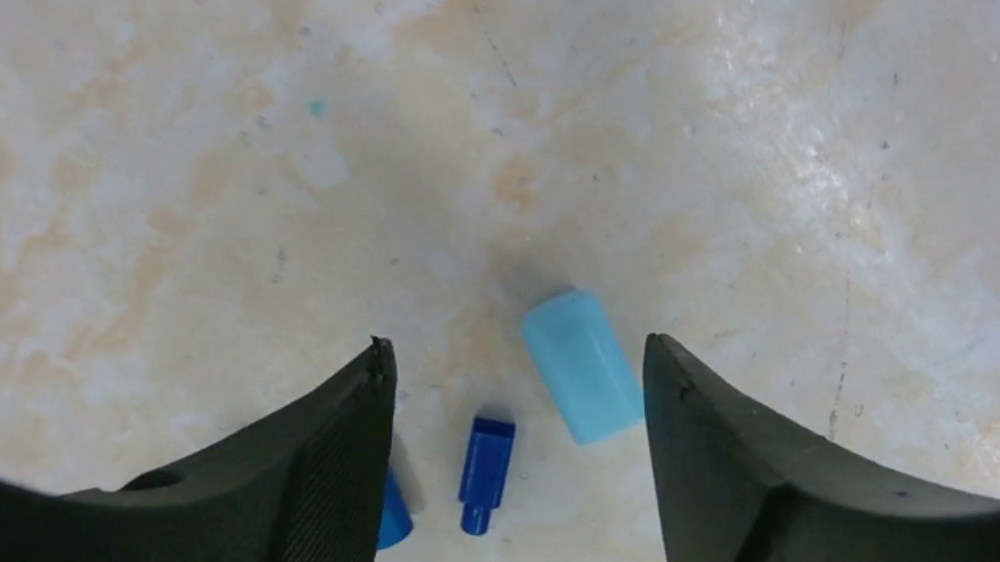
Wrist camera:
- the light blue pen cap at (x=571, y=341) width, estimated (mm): 23
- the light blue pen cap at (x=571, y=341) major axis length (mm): 40
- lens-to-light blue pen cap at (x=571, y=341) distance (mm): 185
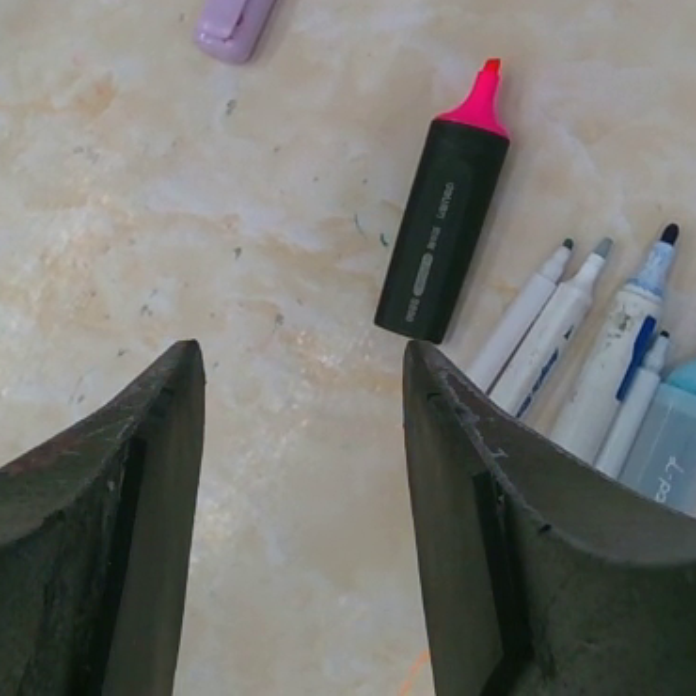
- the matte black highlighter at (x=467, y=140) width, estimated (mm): 26
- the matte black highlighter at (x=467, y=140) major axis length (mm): 98
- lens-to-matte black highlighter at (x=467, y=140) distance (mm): 271
